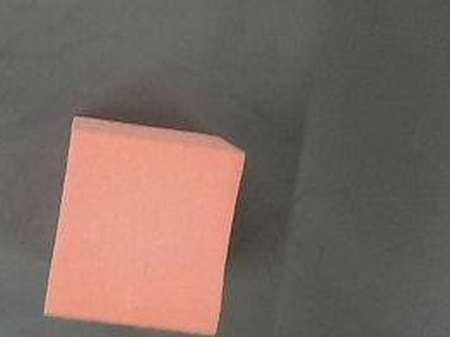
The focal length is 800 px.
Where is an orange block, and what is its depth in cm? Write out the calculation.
Pixel: (151, 192)
Edges: (60, 215), (228, 240)
Size in pixels = √((228 − 60)² + (240 − 215)²) = 170 px
True size ≈ 5.7 cm
Distance from the camera = focal length × true size ÷ size in pixels = 800 × 5.7 ÷ 170 = 26.8 cm
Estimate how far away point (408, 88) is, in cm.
32.3
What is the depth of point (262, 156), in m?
0.325
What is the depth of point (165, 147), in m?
0.266
